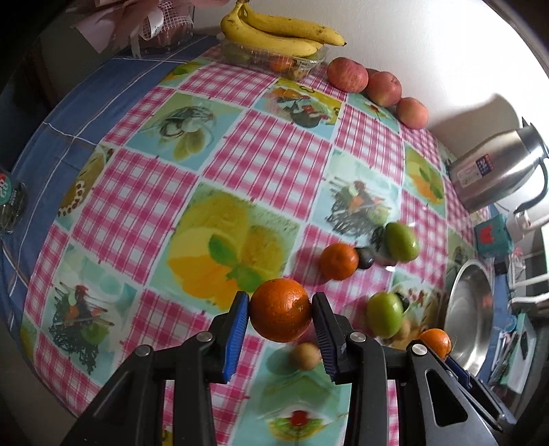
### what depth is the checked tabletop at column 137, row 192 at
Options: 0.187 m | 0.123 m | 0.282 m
0.187 m

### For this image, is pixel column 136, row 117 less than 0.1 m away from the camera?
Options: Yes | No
No

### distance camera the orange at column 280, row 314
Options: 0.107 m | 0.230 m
0.107 m

